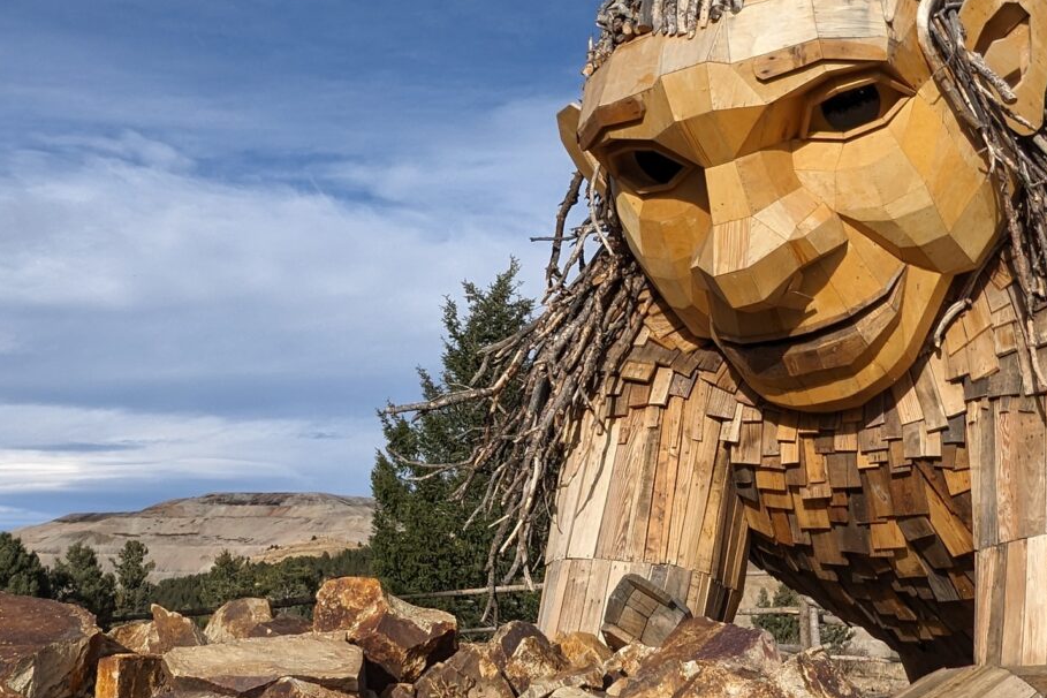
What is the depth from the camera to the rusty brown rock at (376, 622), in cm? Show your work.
Edge pixels: (317, 589), (450, 652)
Physical size across the line of sight ~ 38.9 cm
Size in the image = sqrt((450 - 317)**2 + (652 - 589)**2) = 147 px
Focal length ~ 1350 px
Depth = focal length * physical size / size in the image = 1350 * 38.9 / 147 = 357.2 cm
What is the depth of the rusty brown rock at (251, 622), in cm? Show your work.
Edge pixels: (202, 630), (283, 620)
Physical size across the line of sight ~ 22.8 cm
Size in the image = sqrt((283 - 202)**2 + (630 - 620)**2) = 82 px
Depth = focal length * physical size / size in the image = 1350 * 22.8 / 82 = 375.4 cm
